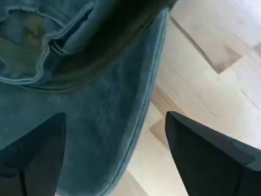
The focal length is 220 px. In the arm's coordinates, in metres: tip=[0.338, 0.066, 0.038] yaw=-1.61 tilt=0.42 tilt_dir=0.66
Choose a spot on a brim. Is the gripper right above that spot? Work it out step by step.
Brim: pixel (87, 101)
Spot straight below the gripper: (123, 120)
Offset right in the picture: about -0.025 m
Offset up in the picture: about 0.007 m
Picture right, in the arm's axes = (cos(yaw), sin(yaw)) = (cos(-1.61), sin(-1.61)) = (-0.039, -0.999)
Picture up, in the arm's axes = (-sin(yaw), cos(yaw)) = (0.999, -0.039)
Move = offset right * picture right + offset up * picture up = -0.025 * (-0.039, -0.999) + 0.007 * (0.999, -0.039) = (0.008, 0.025) m
Target = tip + move = (0.338, 0.066) + (0.008, 0.025) = (0.346, 0.091) m
Distance to move = sqrt(0.008^2 + 0.025^2) = 0.026 m
Lined up (within 0.02 m)? 0.026 >= 0.02, so no
